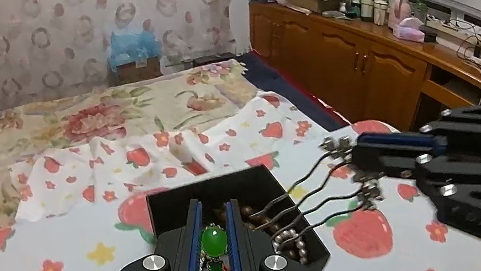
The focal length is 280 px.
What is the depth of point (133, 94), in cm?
123.3
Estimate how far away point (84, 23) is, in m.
1.69
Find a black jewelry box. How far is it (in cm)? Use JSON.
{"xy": [165, 207], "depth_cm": 27.4}
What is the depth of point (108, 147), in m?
0.87
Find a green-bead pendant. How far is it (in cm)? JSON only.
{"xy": [213, 239], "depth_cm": 11.1}
